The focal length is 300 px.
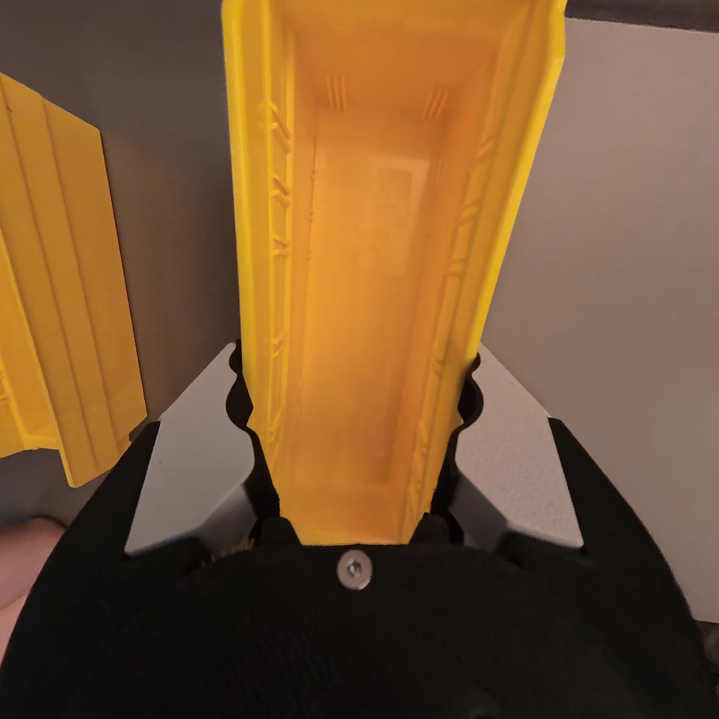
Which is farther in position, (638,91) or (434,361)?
(638,91)

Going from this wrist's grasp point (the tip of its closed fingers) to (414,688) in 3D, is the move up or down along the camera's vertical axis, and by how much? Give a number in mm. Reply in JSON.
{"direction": "down", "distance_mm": 55}

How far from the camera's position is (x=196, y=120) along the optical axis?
23.7 cm

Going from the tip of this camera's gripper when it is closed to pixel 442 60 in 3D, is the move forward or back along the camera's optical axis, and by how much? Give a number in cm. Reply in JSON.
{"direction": "back", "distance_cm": 2.3}

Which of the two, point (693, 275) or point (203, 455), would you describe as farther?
point (693, 275)

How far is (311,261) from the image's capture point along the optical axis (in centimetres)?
19.3

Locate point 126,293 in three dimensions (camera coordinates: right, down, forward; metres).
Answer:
(-0.219, -0.062, 0.284)

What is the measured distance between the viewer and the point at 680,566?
0.370 meters

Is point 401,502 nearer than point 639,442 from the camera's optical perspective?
Yes

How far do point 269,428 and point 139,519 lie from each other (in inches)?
3.62

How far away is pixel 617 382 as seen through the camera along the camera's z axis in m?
0.294

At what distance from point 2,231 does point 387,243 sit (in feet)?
0.743

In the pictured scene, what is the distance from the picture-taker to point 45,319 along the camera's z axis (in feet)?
0.674

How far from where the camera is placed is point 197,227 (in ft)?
0.867

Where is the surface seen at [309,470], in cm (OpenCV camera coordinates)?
(-4.0, 8.9, 24.1)

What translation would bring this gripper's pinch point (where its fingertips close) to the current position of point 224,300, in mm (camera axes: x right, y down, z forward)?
(-126, -42, 132)

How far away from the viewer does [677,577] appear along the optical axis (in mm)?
375

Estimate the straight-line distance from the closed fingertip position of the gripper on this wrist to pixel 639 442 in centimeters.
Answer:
35.0

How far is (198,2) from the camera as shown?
0.214m

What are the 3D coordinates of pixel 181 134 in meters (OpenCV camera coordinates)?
(-0.143, -0.180, 0.241)

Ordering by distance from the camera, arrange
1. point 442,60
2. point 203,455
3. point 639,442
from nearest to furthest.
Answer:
point 203,455
point 442,60
point 639,442

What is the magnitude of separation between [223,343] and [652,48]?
40.5 cm

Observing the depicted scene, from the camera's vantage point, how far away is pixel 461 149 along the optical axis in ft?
0.476

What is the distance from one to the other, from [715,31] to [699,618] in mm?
633

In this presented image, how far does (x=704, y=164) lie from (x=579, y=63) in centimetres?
12.6

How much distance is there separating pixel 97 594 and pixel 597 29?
376mm

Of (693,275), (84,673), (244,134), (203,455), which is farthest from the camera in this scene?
(693,275)
